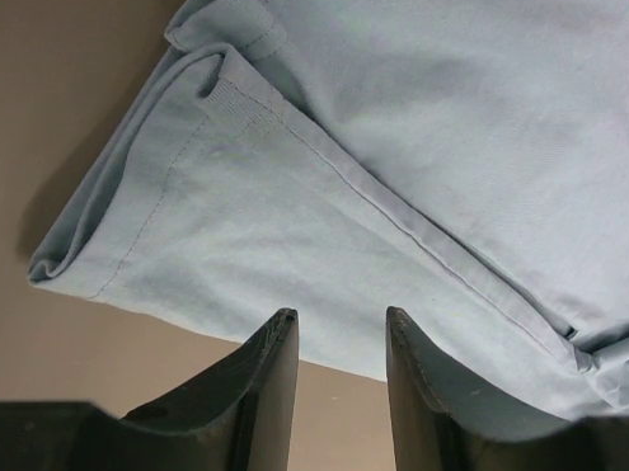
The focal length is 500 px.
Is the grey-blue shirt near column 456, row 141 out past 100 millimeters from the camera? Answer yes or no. Yes.
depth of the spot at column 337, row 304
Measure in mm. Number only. 257
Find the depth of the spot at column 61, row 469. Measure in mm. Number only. 32
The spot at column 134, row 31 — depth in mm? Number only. 152
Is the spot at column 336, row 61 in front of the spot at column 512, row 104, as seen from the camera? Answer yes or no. Yes.
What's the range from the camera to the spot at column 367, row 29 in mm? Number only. 171
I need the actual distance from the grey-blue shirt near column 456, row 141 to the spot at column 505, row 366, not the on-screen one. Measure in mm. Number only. 229
